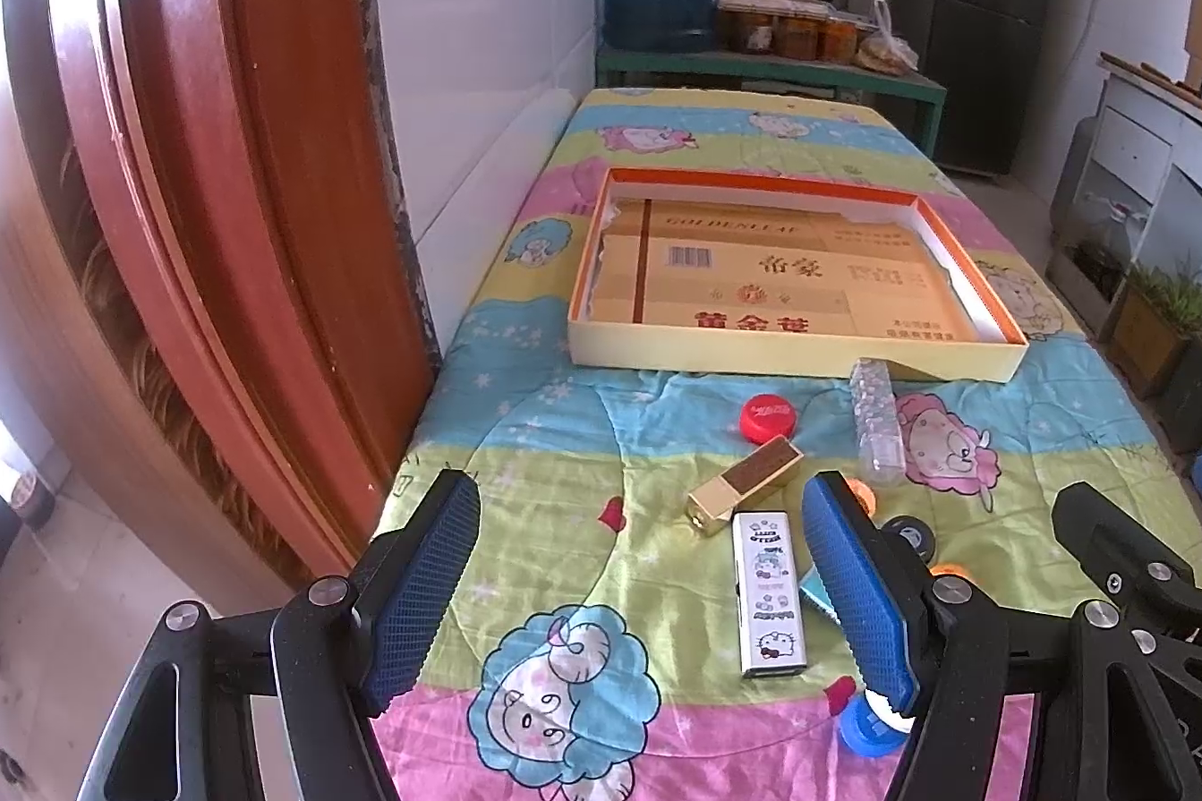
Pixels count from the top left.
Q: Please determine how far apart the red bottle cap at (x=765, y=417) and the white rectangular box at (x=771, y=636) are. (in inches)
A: 4.8 inches.
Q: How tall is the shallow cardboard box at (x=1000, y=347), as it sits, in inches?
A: 1.2 inches.
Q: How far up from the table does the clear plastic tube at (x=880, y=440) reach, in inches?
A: 0.7 inches.
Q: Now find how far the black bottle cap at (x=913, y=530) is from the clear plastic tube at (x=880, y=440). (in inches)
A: 2.1 inches.
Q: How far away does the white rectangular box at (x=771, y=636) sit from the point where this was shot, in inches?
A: 7.7 inches.
